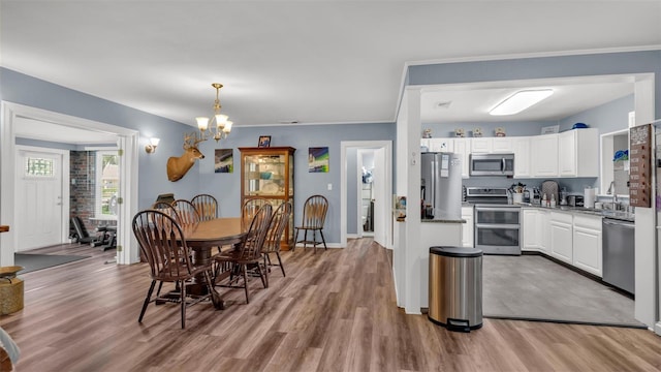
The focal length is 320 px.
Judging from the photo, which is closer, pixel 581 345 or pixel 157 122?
pixel 581 345

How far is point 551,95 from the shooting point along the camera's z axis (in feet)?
13.4

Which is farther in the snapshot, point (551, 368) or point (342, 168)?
point (342, 168)

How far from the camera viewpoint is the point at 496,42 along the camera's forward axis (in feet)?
8.78

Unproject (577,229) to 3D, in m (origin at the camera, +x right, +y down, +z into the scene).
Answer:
(3.31, 0.59, 4.25)

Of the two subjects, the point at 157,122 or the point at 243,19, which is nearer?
the point at 243,19

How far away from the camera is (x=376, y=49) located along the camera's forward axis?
112 inches

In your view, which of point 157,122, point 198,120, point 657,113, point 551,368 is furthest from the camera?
point 157,122

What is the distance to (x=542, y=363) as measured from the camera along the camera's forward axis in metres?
2.16

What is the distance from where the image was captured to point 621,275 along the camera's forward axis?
137 inches

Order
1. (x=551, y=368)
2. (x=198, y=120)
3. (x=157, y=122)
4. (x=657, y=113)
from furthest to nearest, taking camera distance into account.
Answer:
1. (x=157, y=122)
2. (x=198, y=120)
3. (x=657, y=113)
4. (x=551, y=368)

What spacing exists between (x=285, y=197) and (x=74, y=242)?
4.85 metres

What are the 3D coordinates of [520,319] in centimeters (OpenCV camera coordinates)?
(170, 120, 286)

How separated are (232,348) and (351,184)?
5.33 meters

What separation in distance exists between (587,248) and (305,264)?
3769 mm

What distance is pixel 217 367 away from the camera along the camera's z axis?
6.87 feet

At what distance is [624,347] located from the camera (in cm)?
238

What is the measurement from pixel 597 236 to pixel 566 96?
1821 mm

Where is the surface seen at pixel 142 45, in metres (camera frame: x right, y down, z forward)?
(-1.65, -1.23, 2.79)

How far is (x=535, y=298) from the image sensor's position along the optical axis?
11.1 ft

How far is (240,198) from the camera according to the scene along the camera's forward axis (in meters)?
6.55

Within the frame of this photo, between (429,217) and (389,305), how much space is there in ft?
3.17

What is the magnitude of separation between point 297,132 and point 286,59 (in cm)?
330
